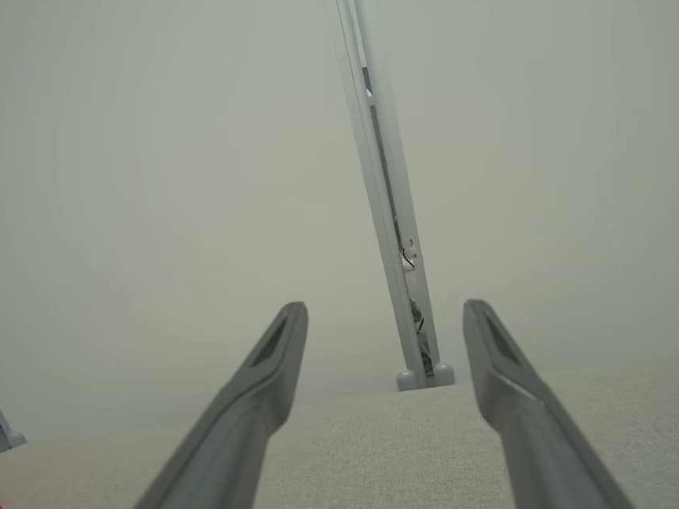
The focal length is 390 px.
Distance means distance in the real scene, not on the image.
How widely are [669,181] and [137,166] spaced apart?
92.5cm

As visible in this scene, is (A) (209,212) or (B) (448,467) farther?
(A) (209,212)

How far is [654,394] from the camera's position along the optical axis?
347mm

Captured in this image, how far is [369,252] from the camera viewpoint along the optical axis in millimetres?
718

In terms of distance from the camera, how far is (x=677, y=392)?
34.1 cm

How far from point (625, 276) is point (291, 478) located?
63.7 centimetres

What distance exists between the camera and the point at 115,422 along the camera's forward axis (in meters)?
0.861

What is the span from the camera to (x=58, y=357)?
2.797 feet

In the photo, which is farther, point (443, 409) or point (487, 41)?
point (487, 41)

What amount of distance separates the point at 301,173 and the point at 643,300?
25.74 inches

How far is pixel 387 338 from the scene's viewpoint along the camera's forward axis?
29.26 inches

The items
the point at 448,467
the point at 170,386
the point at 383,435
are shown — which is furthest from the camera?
the point at 170,386

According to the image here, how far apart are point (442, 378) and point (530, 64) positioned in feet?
1.885

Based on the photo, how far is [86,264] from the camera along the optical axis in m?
0.800

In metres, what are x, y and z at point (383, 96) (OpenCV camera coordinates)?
(0.075, -0.267, 0.666)

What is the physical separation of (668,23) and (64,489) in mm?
1029

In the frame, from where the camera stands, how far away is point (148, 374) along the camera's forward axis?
83.0 cm

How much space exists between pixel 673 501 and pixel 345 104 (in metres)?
0.660

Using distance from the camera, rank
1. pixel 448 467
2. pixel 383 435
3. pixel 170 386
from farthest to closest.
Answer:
pixel 170 386, pixel 383 435, pixel 448 467

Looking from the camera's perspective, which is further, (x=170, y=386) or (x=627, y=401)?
(x=170, y=386)

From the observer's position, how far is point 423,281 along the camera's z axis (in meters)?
0.712

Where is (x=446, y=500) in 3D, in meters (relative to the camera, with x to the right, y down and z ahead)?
(0.085, 0.197, 0.288)

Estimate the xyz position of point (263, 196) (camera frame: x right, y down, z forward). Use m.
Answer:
(-0.138, -0.104, 0.730)
